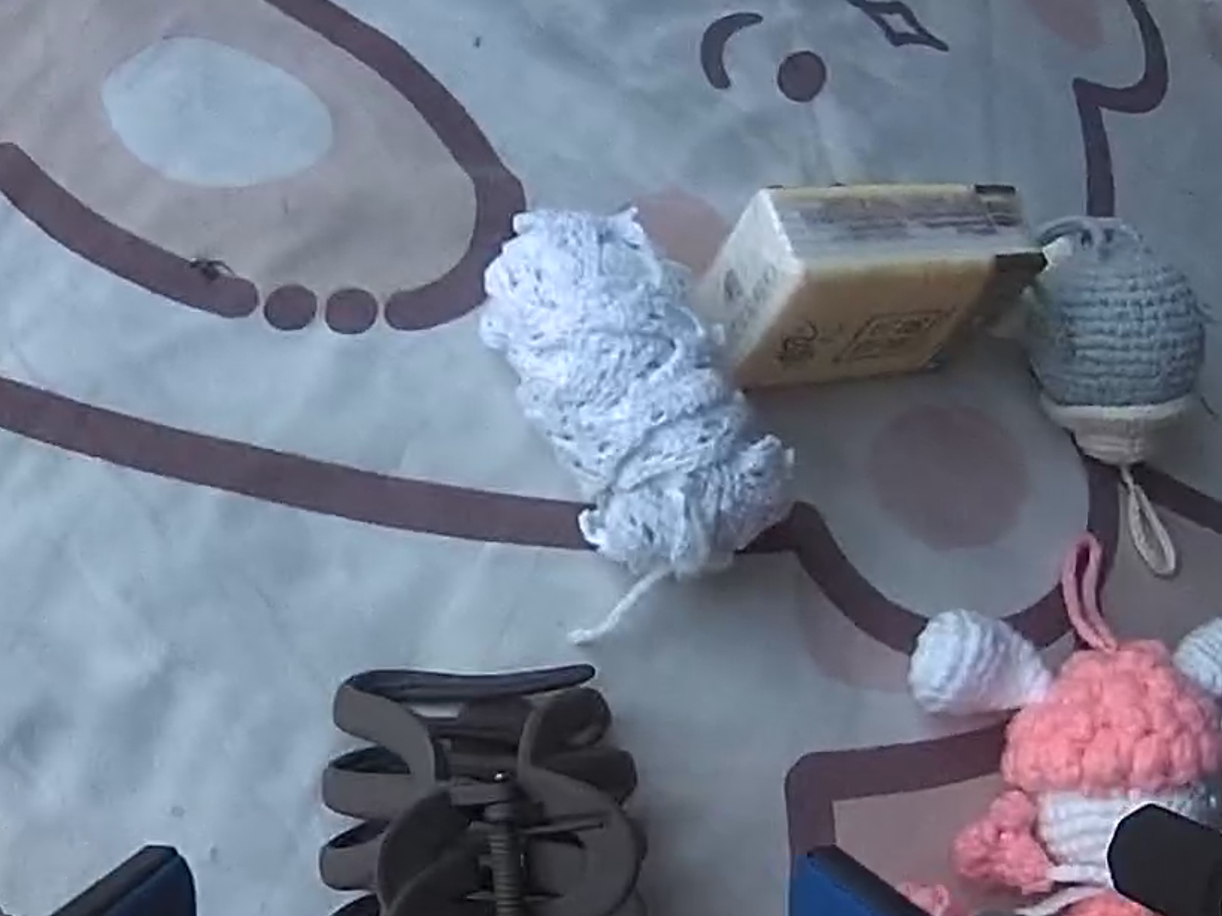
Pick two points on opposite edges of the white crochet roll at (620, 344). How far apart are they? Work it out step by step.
Real size ≈ 8.2 cm
Edge pixels: (579, 211), (692, 576)
Size in pixels = √((692 − 579)² + (576 − 211)²) = 382 px
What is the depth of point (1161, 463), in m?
0.292
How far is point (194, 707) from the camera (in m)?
0.228
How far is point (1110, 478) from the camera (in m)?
0.287
